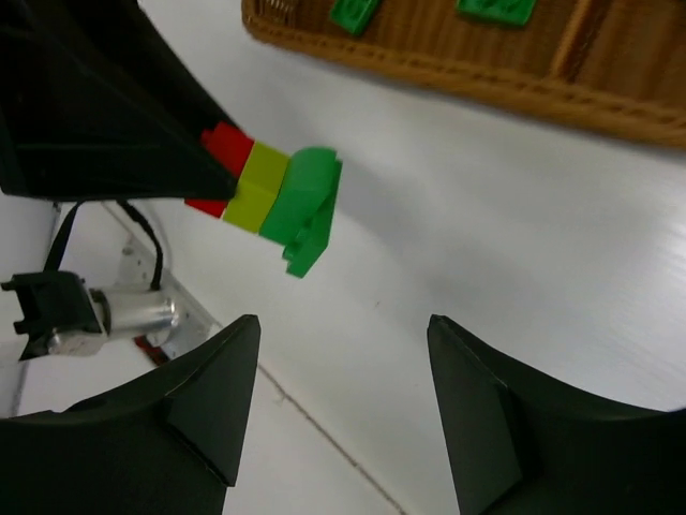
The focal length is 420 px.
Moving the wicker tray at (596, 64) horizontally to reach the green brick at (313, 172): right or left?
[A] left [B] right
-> [A] left
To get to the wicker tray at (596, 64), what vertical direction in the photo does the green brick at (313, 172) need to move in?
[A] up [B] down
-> [A] up
